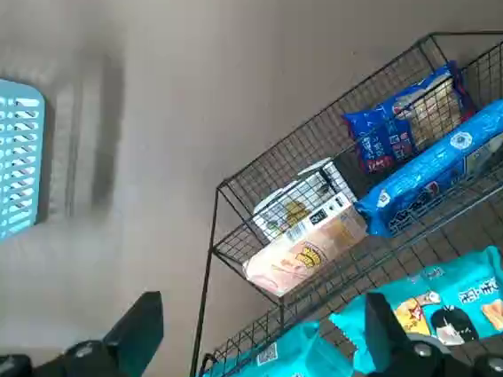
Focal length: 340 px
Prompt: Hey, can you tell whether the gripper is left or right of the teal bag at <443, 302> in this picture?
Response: left

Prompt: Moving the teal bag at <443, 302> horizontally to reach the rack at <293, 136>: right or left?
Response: left

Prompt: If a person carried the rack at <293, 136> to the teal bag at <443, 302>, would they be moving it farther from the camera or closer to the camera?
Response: closer

